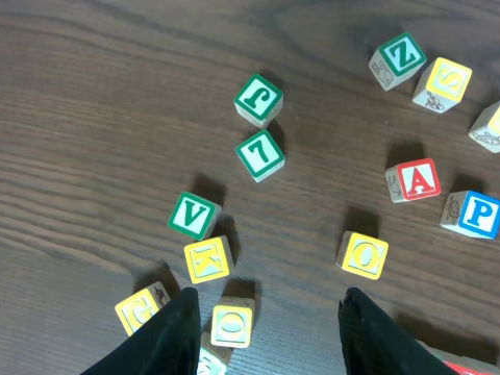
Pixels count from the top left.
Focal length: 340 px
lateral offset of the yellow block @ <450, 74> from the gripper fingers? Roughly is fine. right: 15 cm
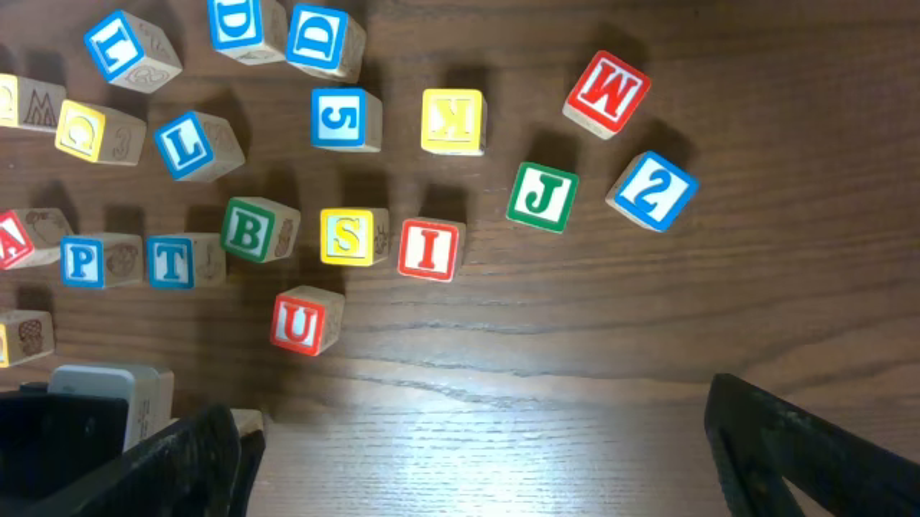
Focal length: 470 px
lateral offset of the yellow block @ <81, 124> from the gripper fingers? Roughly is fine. left: 22 cm
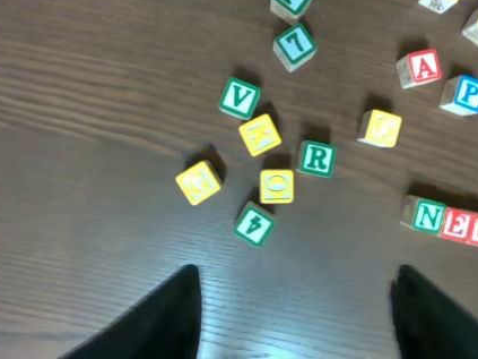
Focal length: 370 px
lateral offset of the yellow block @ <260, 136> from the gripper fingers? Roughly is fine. left: 3 cm
